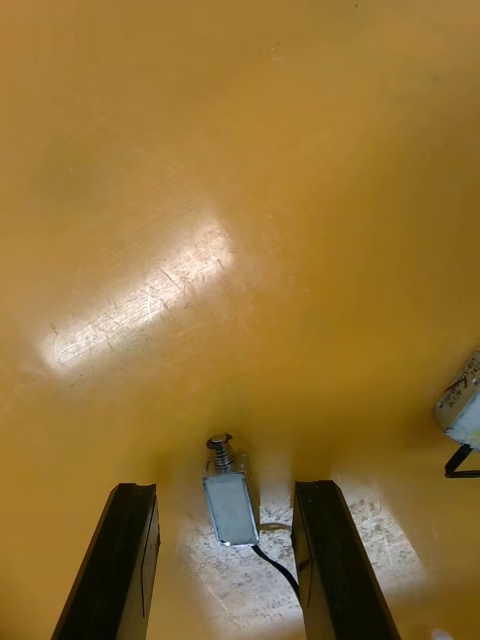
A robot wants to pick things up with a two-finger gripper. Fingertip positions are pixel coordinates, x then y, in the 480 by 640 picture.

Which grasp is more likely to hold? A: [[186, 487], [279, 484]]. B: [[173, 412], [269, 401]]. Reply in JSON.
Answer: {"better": "A", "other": "misses"}

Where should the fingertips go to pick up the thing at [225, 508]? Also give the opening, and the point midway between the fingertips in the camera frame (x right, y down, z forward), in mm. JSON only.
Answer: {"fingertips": [[170, 489], [295, 479]], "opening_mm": 35, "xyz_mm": [0, 48, 107]}

